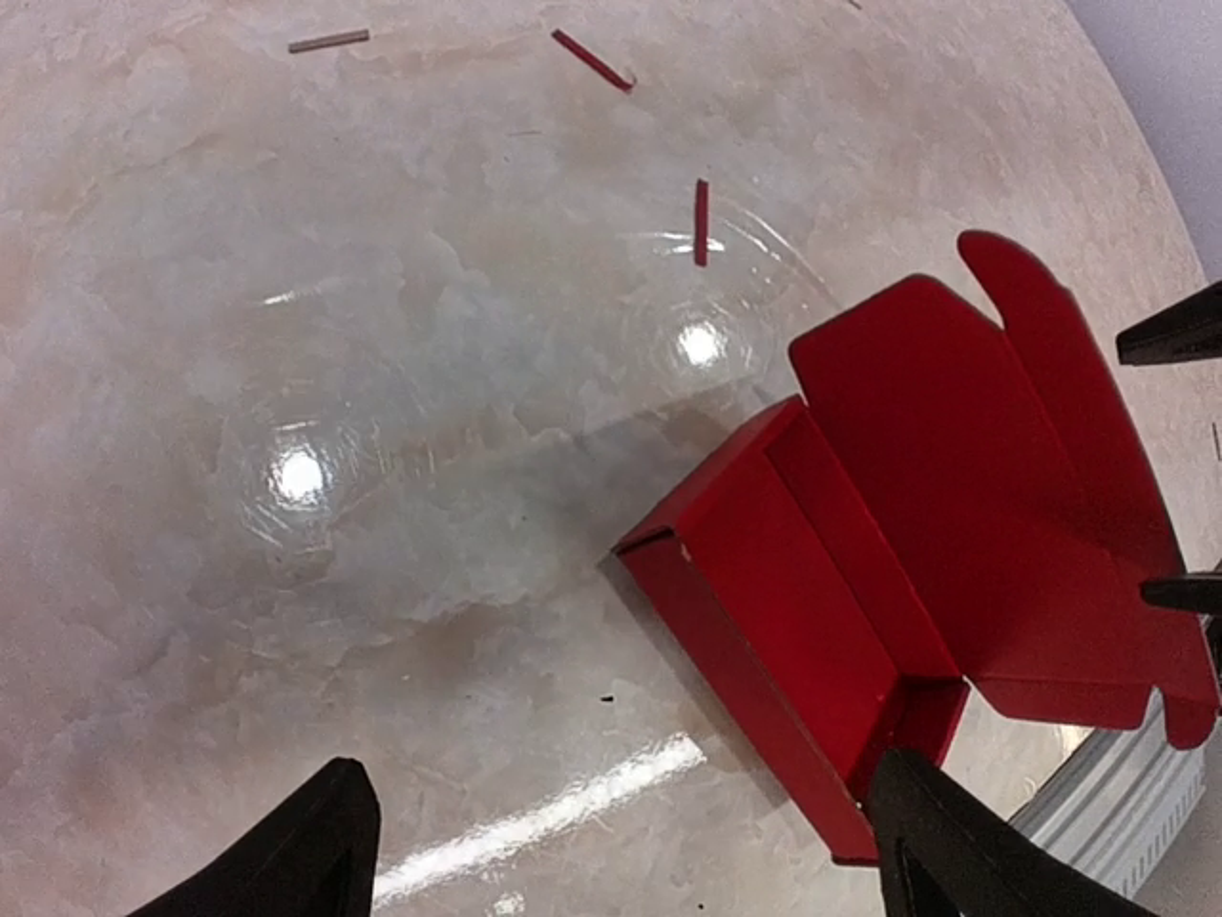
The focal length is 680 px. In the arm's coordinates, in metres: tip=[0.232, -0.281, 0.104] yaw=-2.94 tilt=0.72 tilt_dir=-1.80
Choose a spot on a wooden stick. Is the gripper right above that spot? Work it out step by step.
Wooden stick: pixel (337, 39)
Where the gripper would land: (503, 699)
Error right in the image ~ -0.071 m
Error up in the image ~ 0.223 m
Image right, in the arm's axes = (cos(yaw), sin(yaw)) = (cos(-2.94), sin(-2.94)) = (-0.980, -0.200)
Image up, in the arm's axes = (-sin(yaw), cos(yaw)) = (0.200, -0.980)
Move = error right * image right + error up * image up = -0.071 * (-0.980, -0.200) + 0.223 * (0.200, -0.980) = (0.114, -0.204) m
Goal = tip + move = (0.232, -0.281) + (0.114, -0.204) = (0.346, -0.485) m
Distance to move = sqrt(0.114**2 + (-0.204)**2) = 0.234 m
Lined up (within 0.02 m)? 0.234 >= 0.02, so no
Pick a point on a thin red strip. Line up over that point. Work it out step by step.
Thin red strip: pixel (562, 37)
Where the gripper would land: (503, 699)
Error right in the image ~ 0.015 m
Error up in the image ~ 0.239 m
Image right, in the arm's axes = (cos(yaw), sin(yaw)) = (cos(-2.94), sin(-2.94)) = (-0.980, -0.200)
Image up, in the arm's axes = (-sin(yaw), cos(yaw)) = (0.200, -0.980)
Move = error right * image right + error up * image up = 0.015 * (-0.980, -0.200) + 0.239 * (0.200, -0.980) = (0.033, -0.237) m
Goal = tip + move = (0.232, -0.281) + (0.033, -0.237) = (0.265, -0.518) m
Distance to move = sqrt(0.033**2 + (-0.237)**2) = 0.239 m
Lined up before moving (within 0.02 m)? 0.239 >= 0.02, so no
